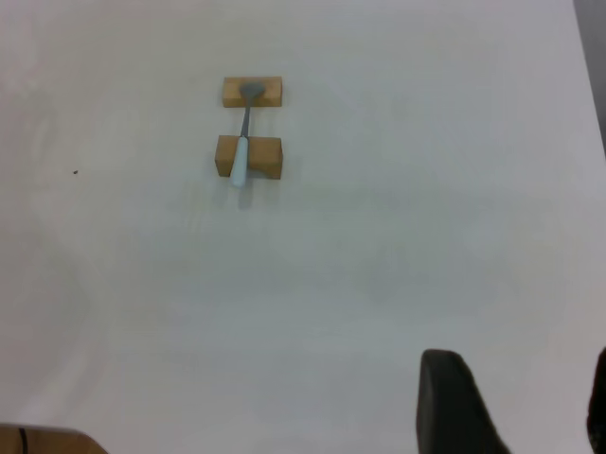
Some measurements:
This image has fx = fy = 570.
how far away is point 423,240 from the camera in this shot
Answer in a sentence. Its depth is about 51.5 cm.
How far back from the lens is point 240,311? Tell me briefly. 48.7 cm or so.
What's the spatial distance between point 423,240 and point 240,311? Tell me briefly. approx 17.3 cm
